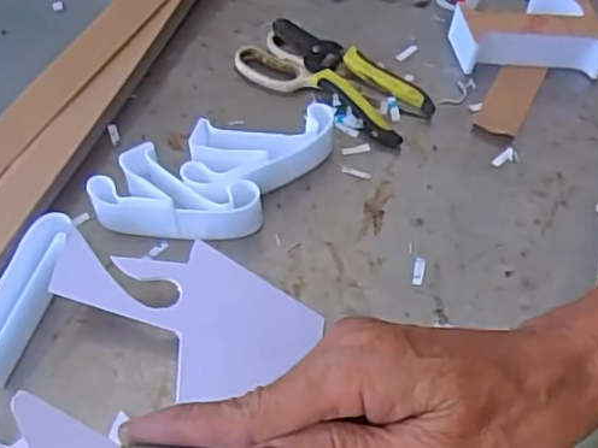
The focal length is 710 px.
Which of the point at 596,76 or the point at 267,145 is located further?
the point at 596,76

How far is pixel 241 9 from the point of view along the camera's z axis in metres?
0.730

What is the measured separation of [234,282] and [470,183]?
227 mm

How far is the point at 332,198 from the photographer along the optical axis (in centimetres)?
60.2

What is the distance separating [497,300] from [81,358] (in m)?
0.320

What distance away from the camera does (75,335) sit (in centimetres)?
53.4

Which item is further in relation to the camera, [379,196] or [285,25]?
[285,25]

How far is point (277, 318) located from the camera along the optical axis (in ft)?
1.735

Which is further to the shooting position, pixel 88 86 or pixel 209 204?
pixel 88 86

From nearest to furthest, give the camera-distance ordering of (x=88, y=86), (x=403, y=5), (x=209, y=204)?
(x=209, y=204), (x=88, y=86), (x=403, y=5)

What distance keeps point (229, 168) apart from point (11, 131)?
0.659 feet

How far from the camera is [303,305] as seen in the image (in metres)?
0.541

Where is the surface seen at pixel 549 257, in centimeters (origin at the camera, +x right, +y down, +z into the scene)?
(20.0, 2.7, 57.7)

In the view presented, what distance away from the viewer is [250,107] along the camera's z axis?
669 millimetres

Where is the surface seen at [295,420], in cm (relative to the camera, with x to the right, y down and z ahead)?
(-0.1, 6.5, 23.4)

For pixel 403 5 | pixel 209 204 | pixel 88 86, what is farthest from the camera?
pixel 403 5

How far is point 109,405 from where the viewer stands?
1.640 ft

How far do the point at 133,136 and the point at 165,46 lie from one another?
0.113 meters

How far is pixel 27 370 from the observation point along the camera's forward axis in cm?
51.3

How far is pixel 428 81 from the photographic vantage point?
0.678m

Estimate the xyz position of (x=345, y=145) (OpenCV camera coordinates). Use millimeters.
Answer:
(42, -72, 648)

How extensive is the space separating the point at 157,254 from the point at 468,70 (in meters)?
0.344

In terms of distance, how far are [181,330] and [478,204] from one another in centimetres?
27.2
